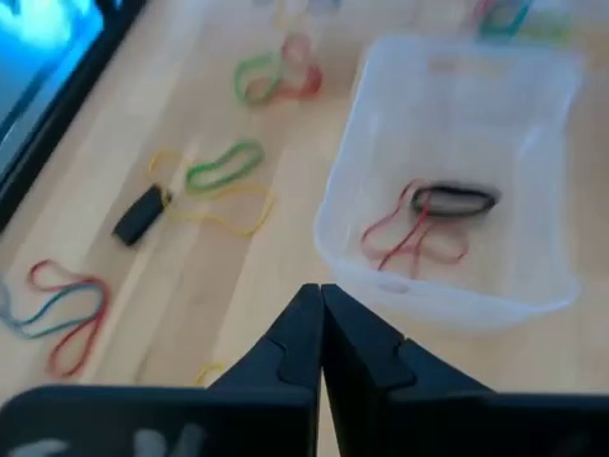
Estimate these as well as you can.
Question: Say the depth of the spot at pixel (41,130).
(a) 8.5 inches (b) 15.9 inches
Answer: (b) 15.9 inches

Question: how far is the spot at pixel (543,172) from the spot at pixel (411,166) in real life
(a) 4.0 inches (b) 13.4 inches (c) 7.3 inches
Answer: (a) 4.0 inches

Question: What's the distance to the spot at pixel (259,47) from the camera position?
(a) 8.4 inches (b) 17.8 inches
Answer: (b) 17.8 inches

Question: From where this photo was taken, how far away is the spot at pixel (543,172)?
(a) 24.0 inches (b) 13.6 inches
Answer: (b) 13.6 inches

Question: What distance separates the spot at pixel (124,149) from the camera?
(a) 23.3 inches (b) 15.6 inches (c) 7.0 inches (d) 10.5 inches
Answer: (b) 15.6 inches

